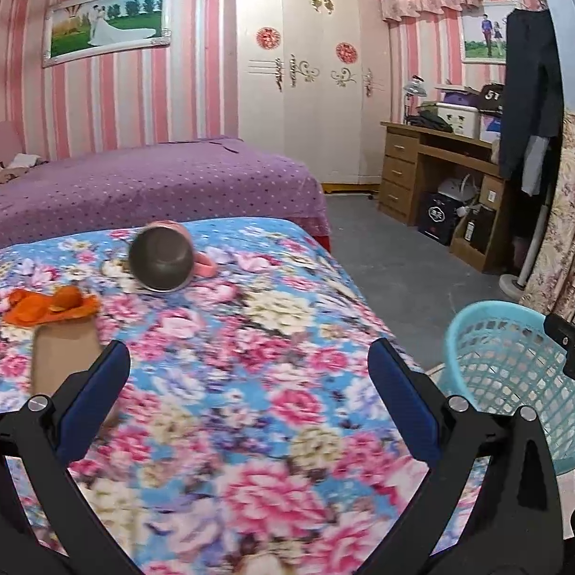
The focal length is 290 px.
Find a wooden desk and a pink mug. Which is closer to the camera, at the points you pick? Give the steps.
Wooden desk: pixel (436, 174), depth: about 173.9 cm
Pink mug: pixel (165, 263), depth: about 34.9 cm
Compare the depths: 34.9 < 173.9
Closer to the camera: pink mug
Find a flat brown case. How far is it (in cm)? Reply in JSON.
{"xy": [65, 363], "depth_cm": 21.6}
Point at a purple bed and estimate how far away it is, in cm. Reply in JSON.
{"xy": [115, 188], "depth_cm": 93.6}
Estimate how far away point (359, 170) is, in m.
2.61
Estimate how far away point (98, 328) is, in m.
0.26
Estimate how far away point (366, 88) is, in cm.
225.4
